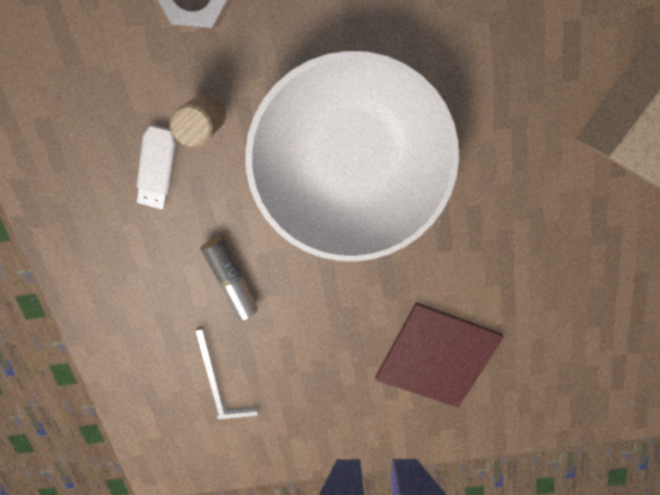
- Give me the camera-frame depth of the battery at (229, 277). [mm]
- The battery at (229, 277) lies at roughly 299 mm from the camera.
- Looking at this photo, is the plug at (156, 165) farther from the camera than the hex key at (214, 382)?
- No.
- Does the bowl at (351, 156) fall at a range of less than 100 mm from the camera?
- No.
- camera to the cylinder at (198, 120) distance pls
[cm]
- The cylinder at (198, 120) is at a depth of 23.9 cm.
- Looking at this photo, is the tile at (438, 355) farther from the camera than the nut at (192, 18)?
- Yes.
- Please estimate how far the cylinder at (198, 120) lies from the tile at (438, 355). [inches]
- A straight line from the cylinder at (198, 120) to the tile at (438, 355) would be 8.0 in long.
